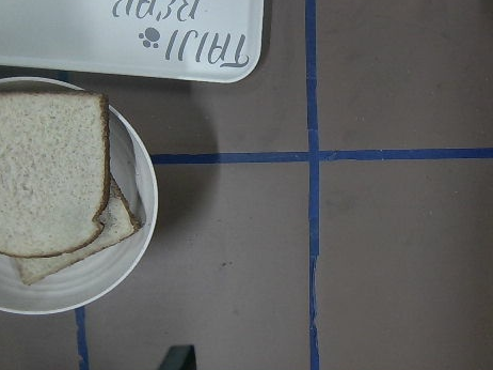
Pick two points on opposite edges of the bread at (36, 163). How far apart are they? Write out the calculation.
Real span ≈ 14.0 cm
Edges: (36, 91), (36, 256)
Apparent span = 256 − 91 = 165 px
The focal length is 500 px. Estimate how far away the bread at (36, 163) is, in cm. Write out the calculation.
Distance from the camera = focal length × real span ÷ apparent span = 500 × 14.0 ÷ 165 = 42.4 cm
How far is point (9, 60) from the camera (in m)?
0.479
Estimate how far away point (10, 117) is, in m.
0.389
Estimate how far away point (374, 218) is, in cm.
50.2
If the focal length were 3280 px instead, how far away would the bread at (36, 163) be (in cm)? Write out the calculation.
Distance from the camera = focal length × real span ÷ apparent span = 3280 × 14.0 ÷ 165 = 278.3 cm
